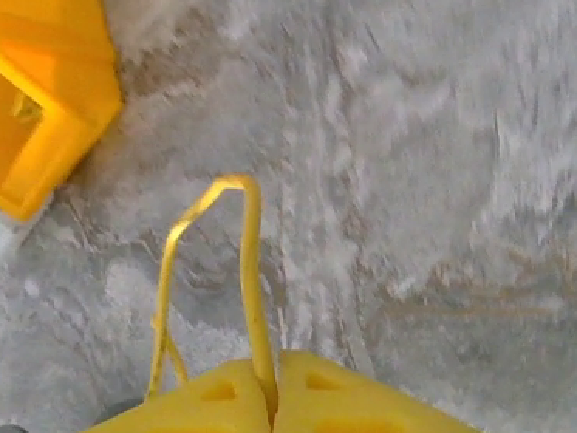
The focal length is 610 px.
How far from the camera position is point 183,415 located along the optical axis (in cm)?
7.5

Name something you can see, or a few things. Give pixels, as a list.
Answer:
- wire (251, 268)

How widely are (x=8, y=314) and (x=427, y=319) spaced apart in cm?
43.0

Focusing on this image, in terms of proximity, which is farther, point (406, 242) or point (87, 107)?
point (87, 107)

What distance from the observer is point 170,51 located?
308mm

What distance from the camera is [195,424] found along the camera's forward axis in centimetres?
7.4

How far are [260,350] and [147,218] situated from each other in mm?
244

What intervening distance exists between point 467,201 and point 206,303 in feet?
0.472

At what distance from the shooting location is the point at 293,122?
0.236m

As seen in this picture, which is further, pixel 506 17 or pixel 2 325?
pixel 2 325

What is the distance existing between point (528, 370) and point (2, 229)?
1.169ft

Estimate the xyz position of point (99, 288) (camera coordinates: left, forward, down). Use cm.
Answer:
(11.6, 37.1, 4.4)

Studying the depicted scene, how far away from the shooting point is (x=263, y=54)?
249 millimetres

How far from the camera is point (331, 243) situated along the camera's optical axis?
22.0 centimetres

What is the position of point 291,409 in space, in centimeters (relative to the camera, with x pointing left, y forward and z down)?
(0.0, 7.6, 2.3)

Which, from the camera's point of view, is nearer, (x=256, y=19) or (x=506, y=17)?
(x=506, y=17)

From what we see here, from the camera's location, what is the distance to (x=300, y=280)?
233mm

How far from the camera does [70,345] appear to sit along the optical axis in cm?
40.5
